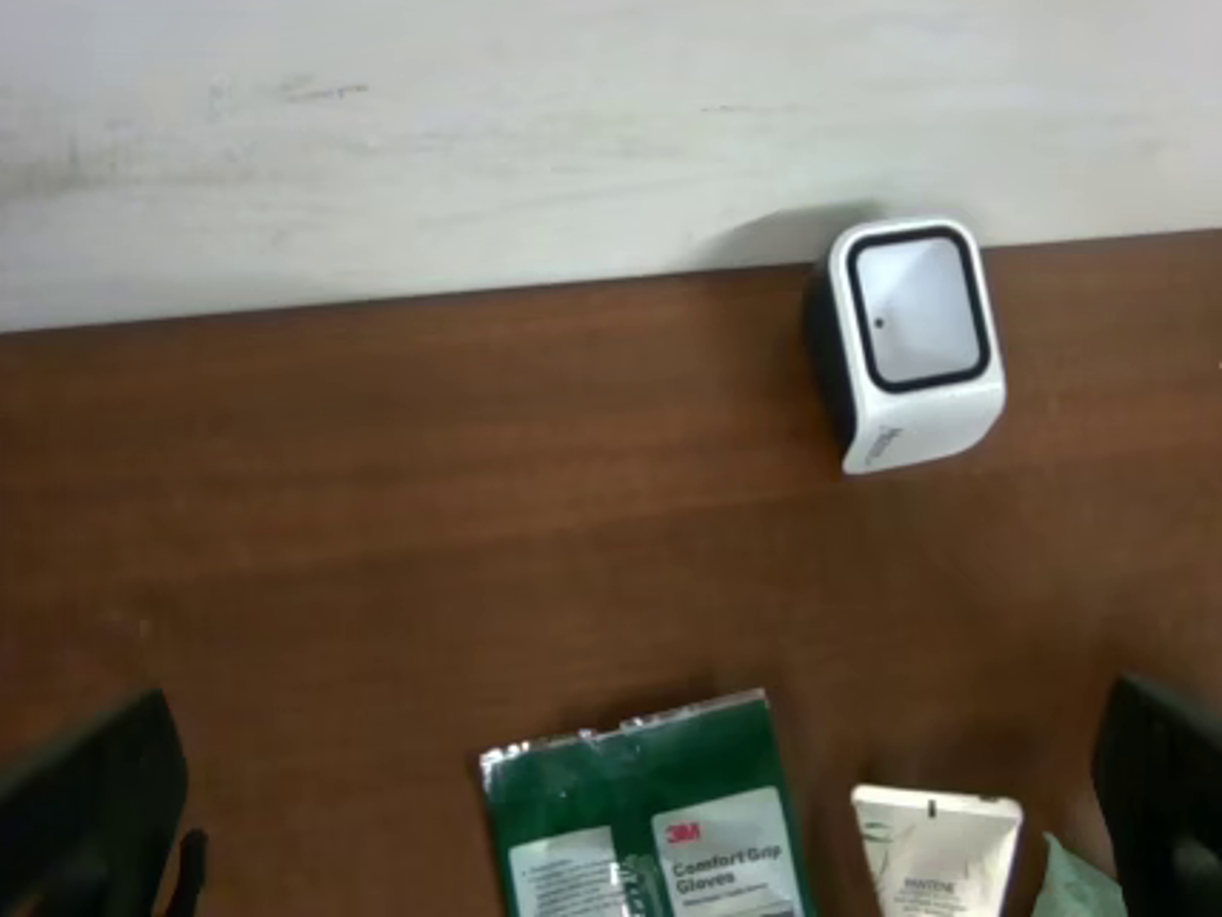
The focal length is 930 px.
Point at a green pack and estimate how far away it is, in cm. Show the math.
Location: (638, 812)
Edge pixels: (500, 860), (788, 802)
Apparent size = √((788 − 500)² + (860 − 802)²) = 294 px
Real size ≈ 13.9 cm
Distance = focal length × real size / apparent size = 930 × 13.9 / 294 = 44.0 cm
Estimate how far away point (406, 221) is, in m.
0.48
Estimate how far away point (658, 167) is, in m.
0.48
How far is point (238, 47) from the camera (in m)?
0.36
